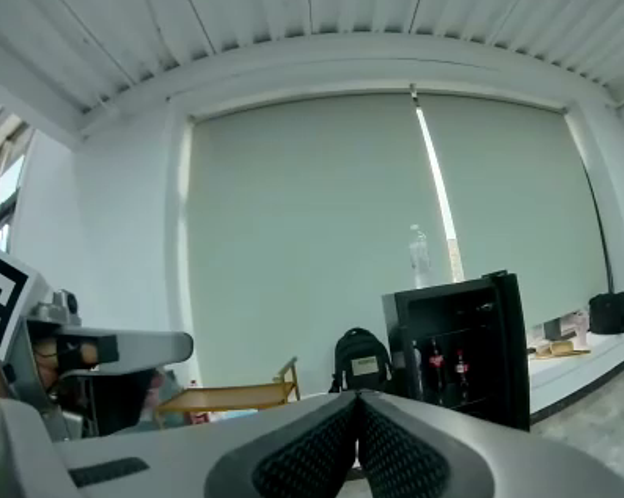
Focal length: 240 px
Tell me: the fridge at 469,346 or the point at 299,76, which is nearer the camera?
fridge at 469,346
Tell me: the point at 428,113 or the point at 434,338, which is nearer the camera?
point at 434,338
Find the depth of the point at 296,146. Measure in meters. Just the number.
1.67
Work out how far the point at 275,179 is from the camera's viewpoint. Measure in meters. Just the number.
1.63
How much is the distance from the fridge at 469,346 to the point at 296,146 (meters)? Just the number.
1.63
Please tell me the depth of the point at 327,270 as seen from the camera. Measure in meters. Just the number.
1.47
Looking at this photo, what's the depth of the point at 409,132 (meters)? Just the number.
1.61
